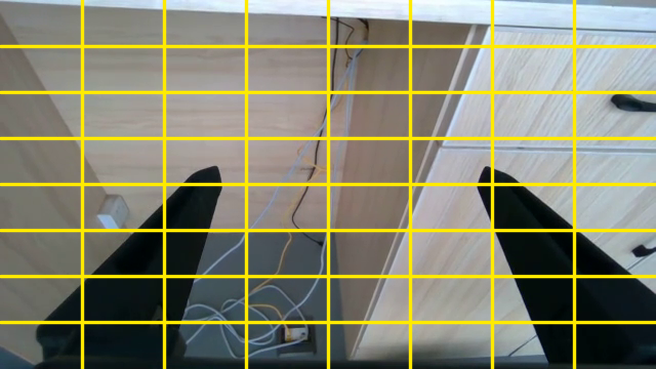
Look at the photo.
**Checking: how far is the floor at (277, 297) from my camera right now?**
1036 mm

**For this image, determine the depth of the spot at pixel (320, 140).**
900 mm

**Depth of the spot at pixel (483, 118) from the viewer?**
354 mm

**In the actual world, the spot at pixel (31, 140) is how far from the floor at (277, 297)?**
720 mm

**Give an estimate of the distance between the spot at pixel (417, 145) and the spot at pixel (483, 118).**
89 mm

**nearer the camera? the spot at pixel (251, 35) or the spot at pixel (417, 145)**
The spot at pixel (417, 145)

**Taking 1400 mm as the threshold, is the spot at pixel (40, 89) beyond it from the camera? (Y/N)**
N

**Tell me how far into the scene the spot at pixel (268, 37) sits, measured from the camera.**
709 mm

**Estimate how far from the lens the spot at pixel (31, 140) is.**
719 mm

